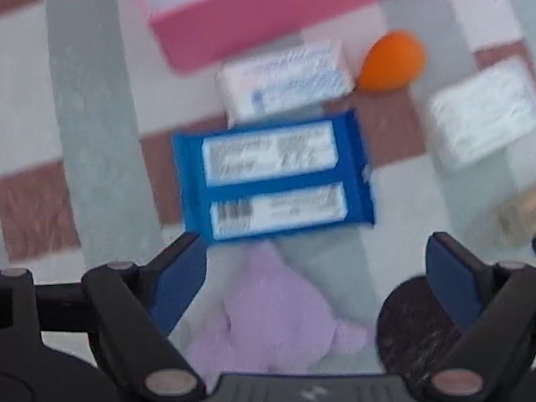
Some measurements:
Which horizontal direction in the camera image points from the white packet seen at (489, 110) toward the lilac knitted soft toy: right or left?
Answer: left
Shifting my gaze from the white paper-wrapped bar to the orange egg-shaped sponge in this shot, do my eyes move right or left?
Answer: right
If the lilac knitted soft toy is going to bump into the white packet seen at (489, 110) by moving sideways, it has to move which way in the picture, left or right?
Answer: right
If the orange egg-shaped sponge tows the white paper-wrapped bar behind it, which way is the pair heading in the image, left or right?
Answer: right
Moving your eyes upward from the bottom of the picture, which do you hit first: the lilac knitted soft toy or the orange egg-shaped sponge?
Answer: the lilac knitted soft toy
